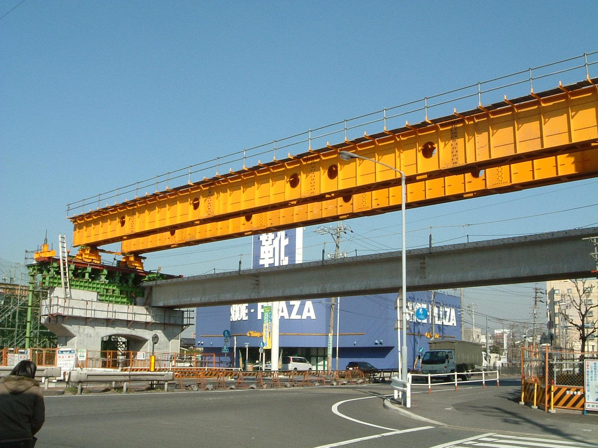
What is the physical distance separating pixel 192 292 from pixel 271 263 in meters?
24.5

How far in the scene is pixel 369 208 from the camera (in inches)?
1011

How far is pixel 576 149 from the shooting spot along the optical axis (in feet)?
66.4

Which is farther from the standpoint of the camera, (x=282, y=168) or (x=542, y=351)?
(x=282, y=168)

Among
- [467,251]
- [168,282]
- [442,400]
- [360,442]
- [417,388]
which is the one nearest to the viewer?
[360,442]

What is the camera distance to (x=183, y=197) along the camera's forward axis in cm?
3341

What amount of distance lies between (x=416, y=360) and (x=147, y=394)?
3539 centimetres

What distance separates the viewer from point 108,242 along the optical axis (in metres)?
39.8

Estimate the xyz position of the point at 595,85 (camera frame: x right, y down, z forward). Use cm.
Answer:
(964, -449, 1919)

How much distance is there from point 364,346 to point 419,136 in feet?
159

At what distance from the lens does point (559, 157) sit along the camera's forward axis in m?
21.0

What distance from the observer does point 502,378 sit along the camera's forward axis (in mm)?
57344

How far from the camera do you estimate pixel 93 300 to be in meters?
41.5

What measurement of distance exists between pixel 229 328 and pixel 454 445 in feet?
217

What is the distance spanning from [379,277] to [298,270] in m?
5.86

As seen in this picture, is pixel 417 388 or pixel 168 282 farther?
pixel 168 282

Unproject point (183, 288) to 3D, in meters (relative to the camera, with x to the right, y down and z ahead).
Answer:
(-8.49, 4.72, 43.53)

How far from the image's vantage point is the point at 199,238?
32812 millimetres

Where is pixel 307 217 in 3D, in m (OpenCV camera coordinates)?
(0.37, -0.30, 27.50)

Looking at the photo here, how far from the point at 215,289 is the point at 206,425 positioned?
1062 inches

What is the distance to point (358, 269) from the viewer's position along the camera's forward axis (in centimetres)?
3409

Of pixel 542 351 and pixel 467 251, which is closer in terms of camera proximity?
pixel 542 351

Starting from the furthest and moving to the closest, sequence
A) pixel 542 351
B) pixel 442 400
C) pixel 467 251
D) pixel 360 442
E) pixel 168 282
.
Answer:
pixel 168 282
pixel 467 251
pixel 442 400
pixel 542 351
pixel 360 442
